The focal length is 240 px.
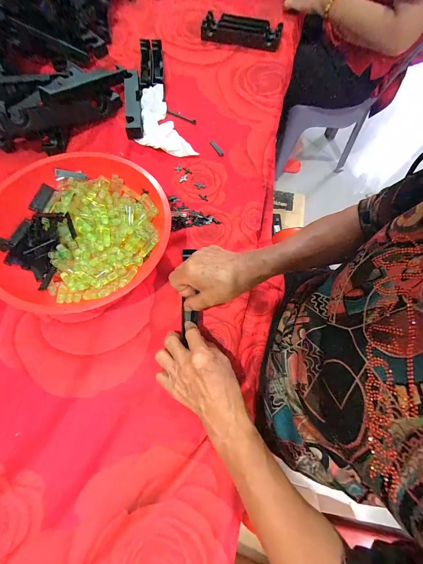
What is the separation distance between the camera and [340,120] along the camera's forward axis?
0.915 m

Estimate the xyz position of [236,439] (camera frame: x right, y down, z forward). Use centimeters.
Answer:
(2.6, 16.5, 25.1)

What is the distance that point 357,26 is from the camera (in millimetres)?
673

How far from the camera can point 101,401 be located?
303mm

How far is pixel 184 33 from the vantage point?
63.1 cm

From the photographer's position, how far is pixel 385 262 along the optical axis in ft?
0.758

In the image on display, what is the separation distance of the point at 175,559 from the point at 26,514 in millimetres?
171

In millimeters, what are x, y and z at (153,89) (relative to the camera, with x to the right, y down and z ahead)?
(-118, -390, 485)

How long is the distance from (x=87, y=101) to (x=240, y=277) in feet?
1.547

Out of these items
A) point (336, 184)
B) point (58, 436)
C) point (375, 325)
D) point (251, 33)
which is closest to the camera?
point (375, 325)

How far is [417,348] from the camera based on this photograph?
0.175 m

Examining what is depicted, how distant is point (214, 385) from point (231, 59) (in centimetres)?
77.7

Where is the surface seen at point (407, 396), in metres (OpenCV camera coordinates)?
(0.142, 0.083, 0.174)

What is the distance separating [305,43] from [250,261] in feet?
2.507

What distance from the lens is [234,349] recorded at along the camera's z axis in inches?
13.48

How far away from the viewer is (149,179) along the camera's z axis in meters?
0.367

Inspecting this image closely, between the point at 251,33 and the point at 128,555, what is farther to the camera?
the point at 251,33

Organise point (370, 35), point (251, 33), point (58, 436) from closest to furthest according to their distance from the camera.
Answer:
point (58, 436) < point (251, 33) < point (370, 35)

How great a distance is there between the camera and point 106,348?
1.065ft

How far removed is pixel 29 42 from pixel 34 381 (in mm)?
671

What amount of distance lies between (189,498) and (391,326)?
11.15 inches

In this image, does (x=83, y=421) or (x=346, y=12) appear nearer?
(x=83, y=421)

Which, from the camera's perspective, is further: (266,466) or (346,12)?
(346,12)
